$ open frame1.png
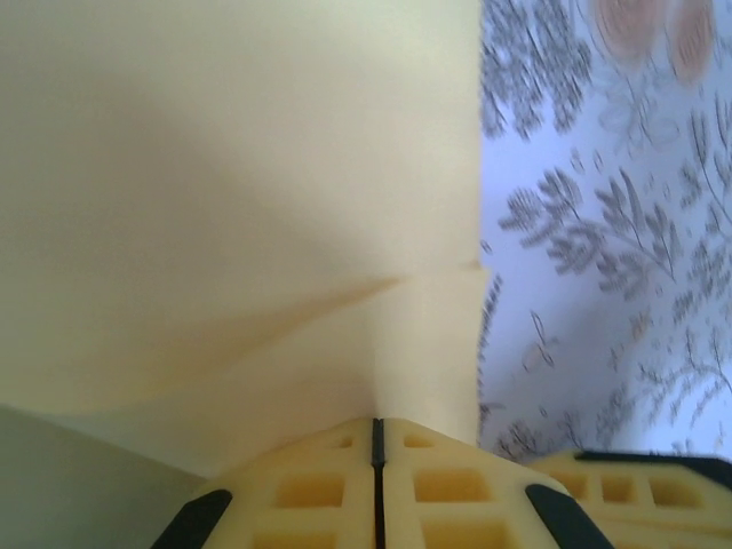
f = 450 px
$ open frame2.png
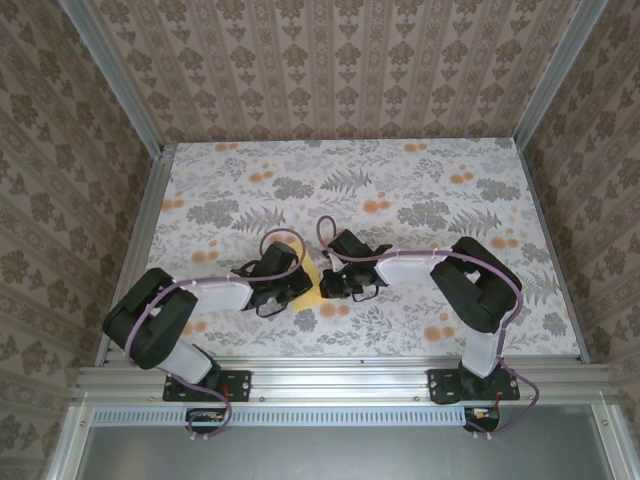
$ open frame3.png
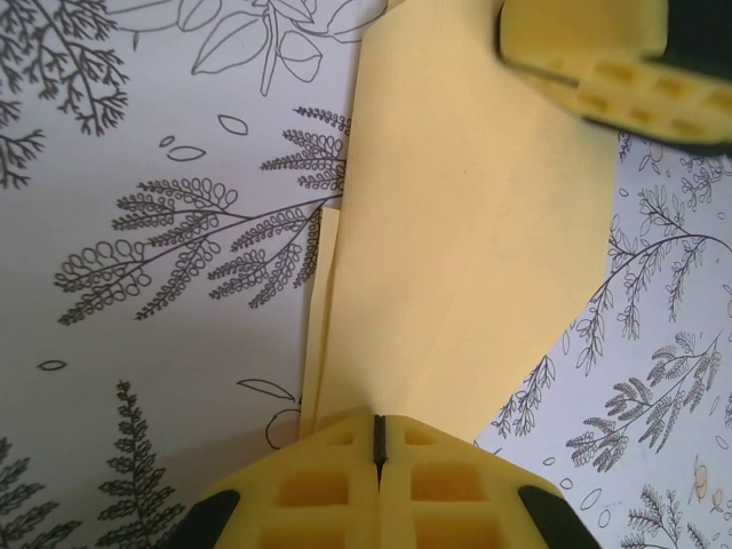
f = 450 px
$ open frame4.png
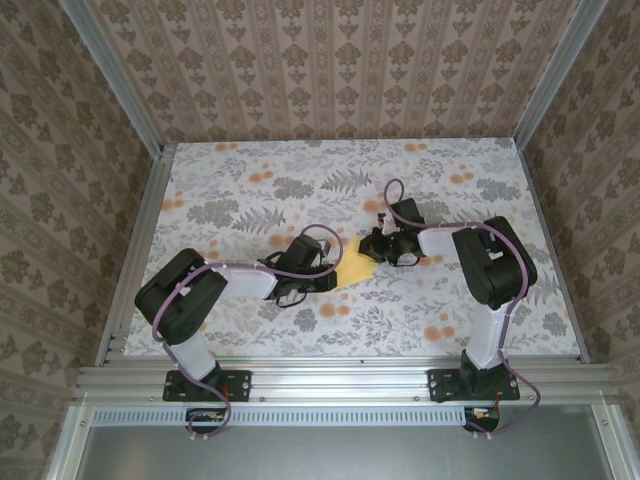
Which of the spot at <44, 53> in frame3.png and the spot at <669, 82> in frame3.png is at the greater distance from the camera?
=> The spot at <669, 82> in frame3.png
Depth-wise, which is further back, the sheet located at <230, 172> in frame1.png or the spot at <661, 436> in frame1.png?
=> The spot at <661, 436> in frame1.png
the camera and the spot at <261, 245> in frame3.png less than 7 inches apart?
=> Yes
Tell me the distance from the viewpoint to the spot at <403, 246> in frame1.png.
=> 4 inches
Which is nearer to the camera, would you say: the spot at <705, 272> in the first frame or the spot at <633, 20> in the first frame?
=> The spot at <633, 20> in the first frame
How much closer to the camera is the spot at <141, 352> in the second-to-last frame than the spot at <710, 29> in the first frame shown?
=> 3 inches
